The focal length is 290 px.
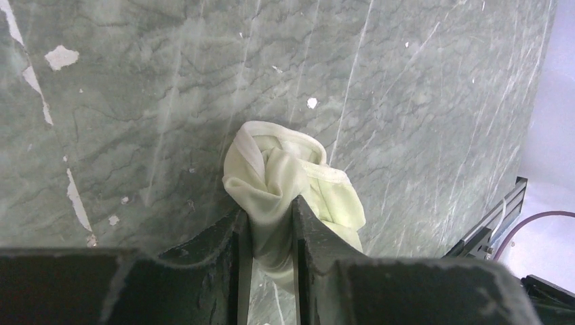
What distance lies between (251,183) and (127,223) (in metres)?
0.053

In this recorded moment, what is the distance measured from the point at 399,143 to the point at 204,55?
169 mm

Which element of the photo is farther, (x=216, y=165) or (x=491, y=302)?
(x=216, y=165)

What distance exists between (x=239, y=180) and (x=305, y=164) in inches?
1.61

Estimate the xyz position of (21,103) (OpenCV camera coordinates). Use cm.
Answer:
(-8.2, -1.9, 8.9)

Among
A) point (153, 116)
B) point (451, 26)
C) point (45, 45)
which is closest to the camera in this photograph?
point (45, 45)

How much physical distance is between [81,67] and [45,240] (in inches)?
2.42

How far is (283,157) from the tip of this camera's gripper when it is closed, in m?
0.022

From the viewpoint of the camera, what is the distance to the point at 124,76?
0.344 feet

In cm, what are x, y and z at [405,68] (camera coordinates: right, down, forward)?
(8.7, -7.1, 21.4)

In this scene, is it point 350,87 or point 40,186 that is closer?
point 40,186

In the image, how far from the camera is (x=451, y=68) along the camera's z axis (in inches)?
10.14

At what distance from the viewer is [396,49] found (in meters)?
0.202

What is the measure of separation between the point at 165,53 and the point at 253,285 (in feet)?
0.428

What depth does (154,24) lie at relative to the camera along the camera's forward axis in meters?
0.107

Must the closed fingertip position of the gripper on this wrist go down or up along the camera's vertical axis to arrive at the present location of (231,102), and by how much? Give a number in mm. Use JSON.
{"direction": "up", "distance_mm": 46}

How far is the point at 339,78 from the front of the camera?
0.173 m

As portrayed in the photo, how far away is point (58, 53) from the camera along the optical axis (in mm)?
92

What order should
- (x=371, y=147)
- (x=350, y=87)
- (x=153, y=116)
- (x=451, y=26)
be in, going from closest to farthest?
(x=153, y=116) → (x=350, y=87) → (x=371, y=147) → (x=451, y=26)

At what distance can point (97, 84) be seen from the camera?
101 mm

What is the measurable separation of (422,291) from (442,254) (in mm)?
385

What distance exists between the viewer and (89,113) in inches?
3.98

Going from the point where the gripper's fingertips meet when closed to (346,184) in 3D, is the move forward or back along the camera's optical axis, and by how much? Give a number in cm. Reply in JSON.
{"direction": "forward", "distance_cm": 1.9}

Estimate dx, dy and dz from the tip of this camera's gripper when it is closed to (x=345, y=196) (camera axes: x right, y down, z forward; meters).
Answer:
(0.040, 0.001, 0.019)

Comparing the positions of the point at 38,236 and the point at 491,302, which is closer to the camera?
the point at 491,302

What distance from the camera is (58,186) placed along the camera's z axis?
101 millimetres

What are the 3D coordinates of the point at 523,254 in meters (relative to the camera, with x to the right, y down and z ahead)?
(0.483, 0.185, 0.589)
